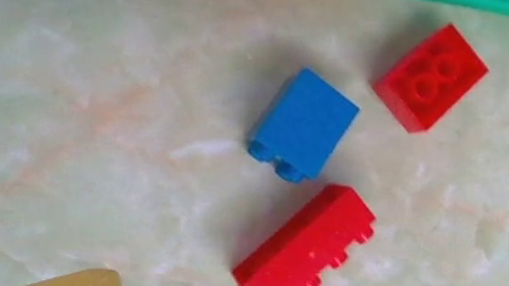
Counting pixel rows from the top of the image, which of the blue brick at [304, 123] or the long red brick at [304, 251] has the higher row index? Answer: The long red brick.
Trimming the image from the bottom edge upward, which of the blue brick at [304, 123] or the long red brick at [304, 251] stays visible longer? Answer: The blue brick.
